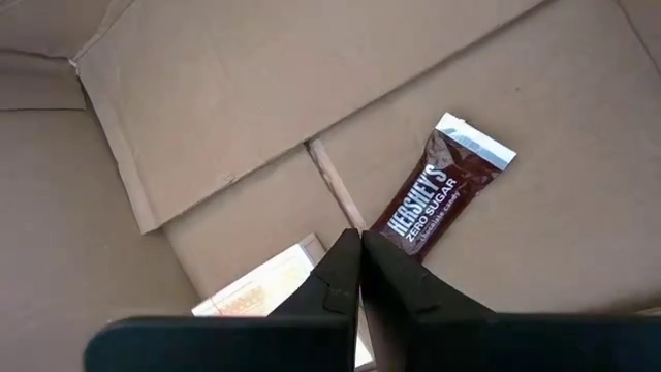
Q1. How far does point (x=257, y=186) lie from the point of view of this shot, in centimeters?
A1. Estimated at 20.5 cm.

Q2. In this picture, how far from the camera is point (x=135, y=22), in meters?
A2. I'd estimate 0.220 m.

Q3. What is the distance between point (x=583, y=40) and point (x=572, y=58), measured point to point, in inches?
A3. About 0.3 in.

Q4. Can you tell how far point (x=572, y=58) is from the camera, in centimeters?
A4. Approximately 13.3 cm.

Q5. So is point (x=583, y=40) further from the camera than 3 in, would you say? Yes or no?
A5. yes

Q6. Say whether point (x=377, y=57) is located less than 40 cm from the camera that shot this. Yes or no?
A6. yes

